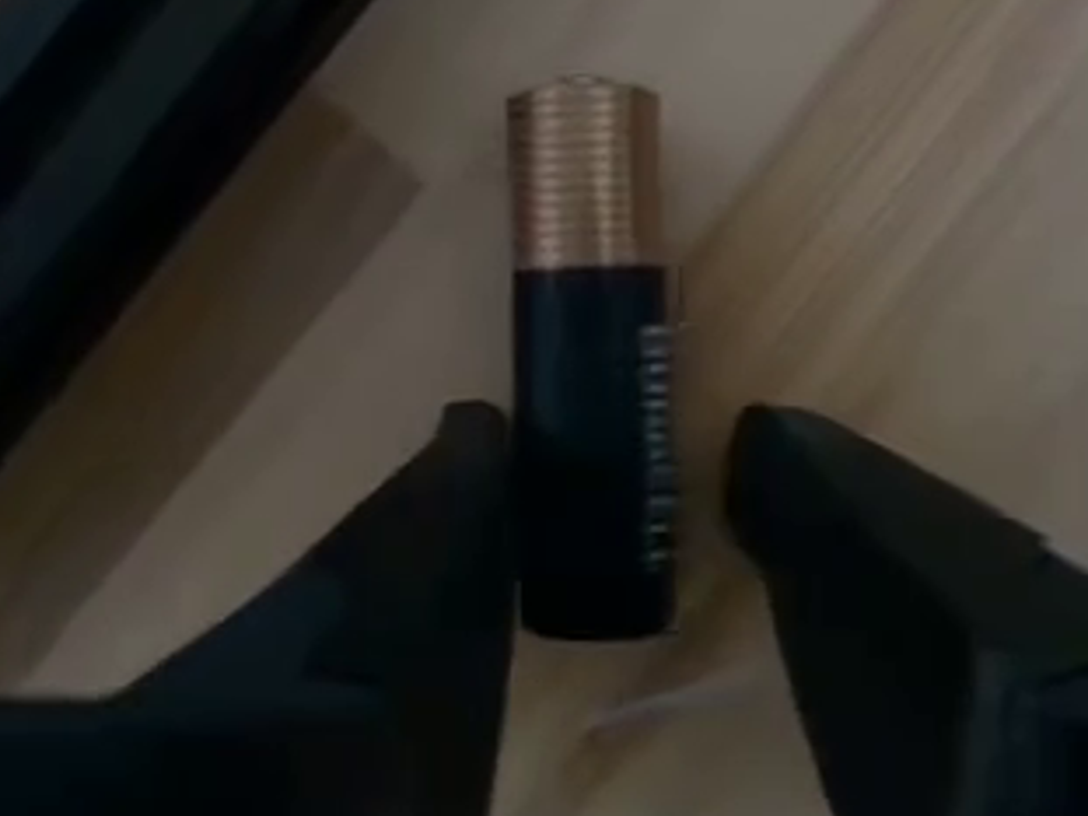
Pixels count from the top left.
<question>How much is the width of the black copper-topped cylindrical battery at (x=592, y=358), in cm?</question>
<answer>Roughly 1.3 cm.</answer>
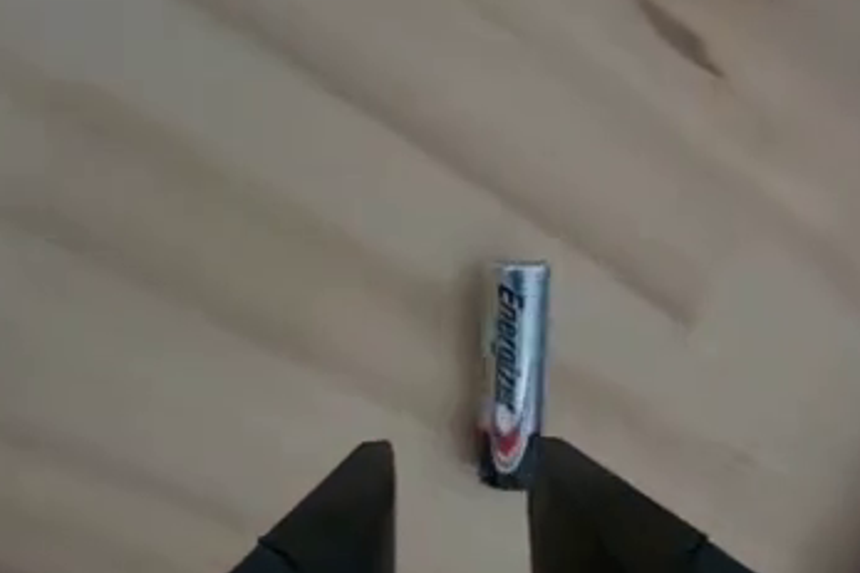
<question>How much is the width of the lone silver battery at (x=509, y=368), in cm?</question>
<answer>Roughly 1.3 cm.</answer>
